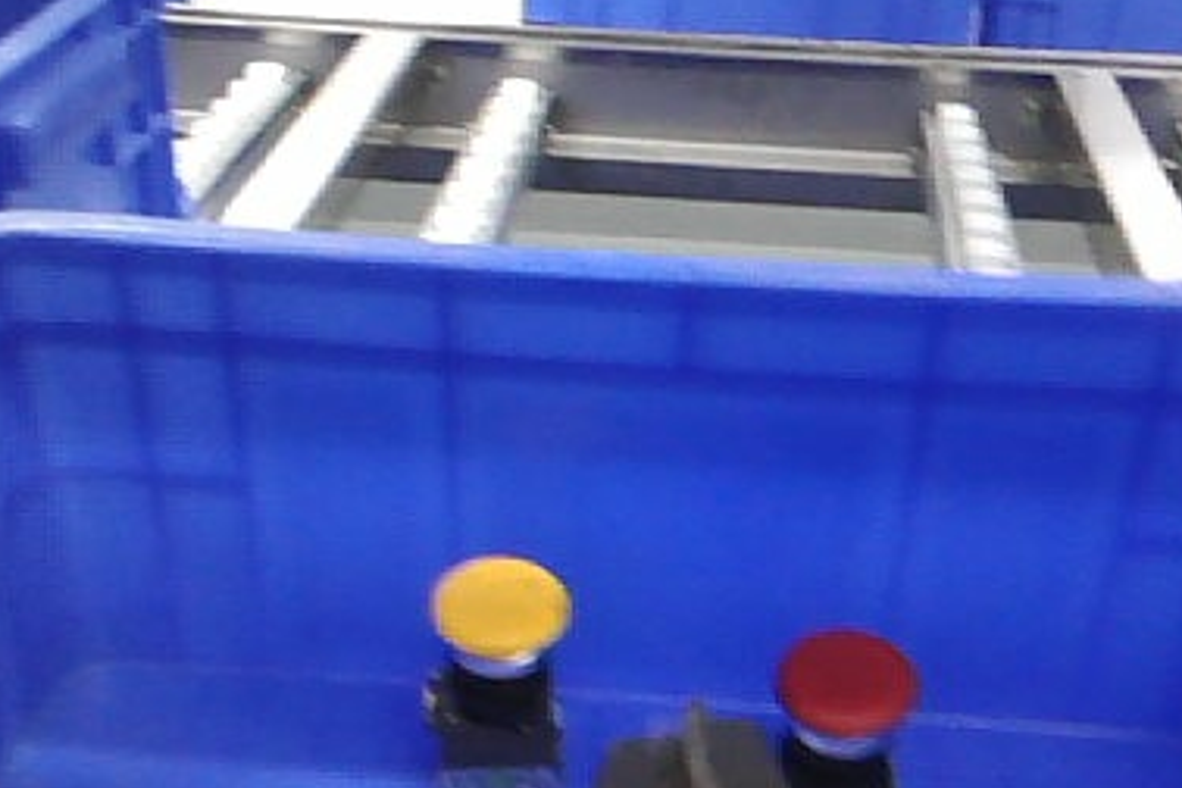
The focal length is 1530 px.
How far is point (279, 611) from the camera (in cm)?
48.1
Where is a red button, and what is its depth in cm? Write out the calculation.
Location: (842, 680)
Endpoints: (780, 683), (917, 683)
Size in the image = 917 - 780 = 137 px
True size ~ 3.6 cm
Depth = focal length * true size / size in the image = 1530 * 3.6 / 137 = 40.2 cm
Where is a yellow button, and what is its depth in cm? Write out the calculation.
Location: (495, 605)
Endpoints: (433, 608), (570, 608)
Size in the image = 570 - 433 = 137 px
True size ~ 3.7 cm
Depth = focal length * true size / size in the image = 1530 * 3.7 / 137 = 41.3 cm
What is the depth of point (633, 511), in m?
0.451
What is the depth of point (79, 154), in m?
0.596
